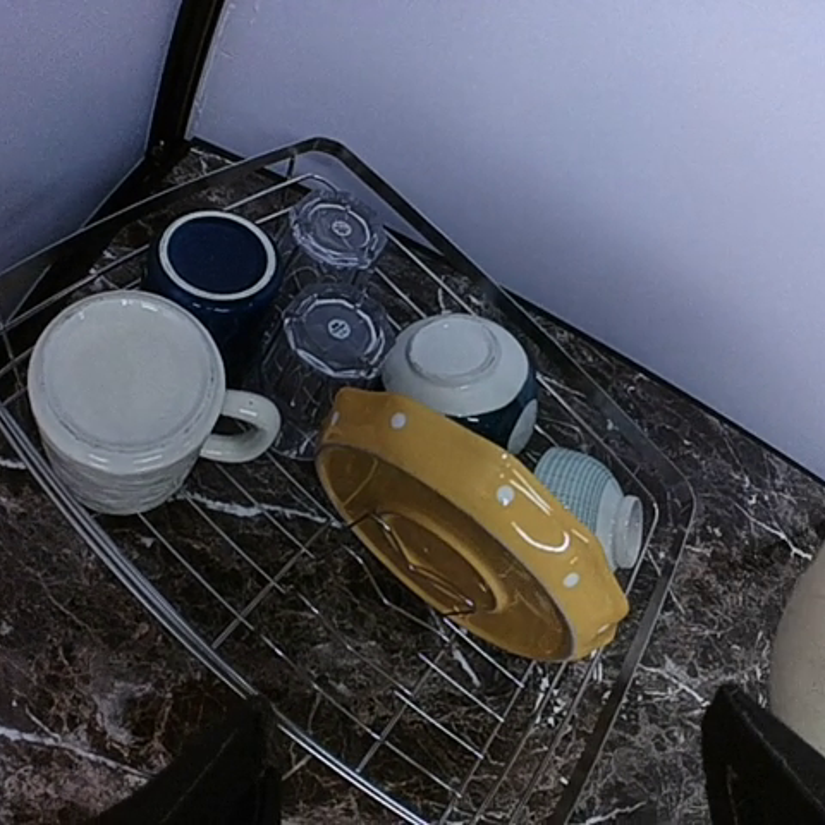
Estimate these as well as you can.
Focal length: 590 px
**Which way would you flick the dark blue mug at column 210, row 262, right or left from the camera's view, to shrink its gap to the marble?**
left

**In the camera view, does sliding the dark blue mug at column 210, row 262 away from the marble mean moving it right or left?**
right

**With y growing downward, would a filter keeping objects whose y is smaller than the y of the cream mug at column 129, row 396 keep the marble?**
no

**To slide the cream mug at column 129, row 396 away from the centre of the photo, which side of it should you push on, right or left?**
right

